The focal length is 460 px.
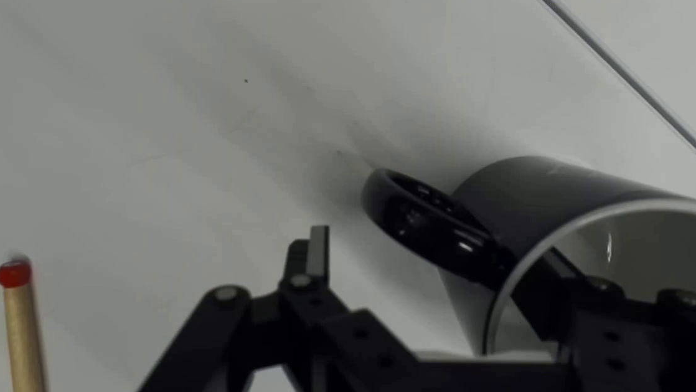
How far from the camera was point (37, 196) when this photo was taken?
227 mm

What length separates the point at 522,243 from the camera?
0.13 metres

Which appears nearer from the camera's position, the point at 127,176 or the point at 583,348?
the point at 583,348

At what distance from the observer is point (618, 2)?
0.656ft

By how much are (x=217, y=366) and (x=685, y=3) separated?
9.12 inches

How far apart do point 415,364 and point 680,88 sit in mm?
195

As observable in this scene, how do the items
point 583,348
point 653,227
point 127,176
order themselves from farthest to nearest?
point 127,176
point 653,227
point 583,348

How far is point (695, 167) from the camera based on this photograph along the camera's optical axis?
21.2cm

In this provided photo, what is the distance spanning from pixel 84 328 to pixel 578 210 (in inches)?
9.51

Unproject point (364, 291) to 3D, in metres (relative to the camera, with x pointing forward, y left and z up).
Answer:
(0.229, -0.008, -0.048)

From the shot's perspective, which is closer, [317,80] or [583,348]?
[583,348]

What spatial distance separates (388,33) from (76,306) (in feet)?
0.69

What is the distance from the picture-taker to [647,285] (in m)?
0.21

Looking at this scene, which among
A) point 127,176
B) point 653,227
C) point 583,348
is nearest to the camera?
point 583,348

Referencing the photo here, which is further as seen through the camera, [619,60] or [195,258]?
[195,258]

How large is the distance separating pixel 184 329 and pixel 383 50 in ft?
0.50

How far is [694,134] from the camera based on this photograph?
0.21 metres

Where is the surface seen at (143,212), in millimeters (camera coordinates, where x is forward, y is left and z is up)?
(226, 103, -8)

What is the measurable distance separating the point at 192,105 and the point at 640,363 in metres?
0.20

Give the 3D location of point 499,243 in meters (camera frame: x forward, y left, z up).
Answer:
(0.139, -0.045, -0.014)

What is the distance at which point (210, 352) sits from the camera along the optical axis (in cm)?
9.4

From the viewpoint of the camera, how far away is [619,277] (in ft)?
0.72

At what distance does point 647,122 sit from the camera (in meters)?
0.21
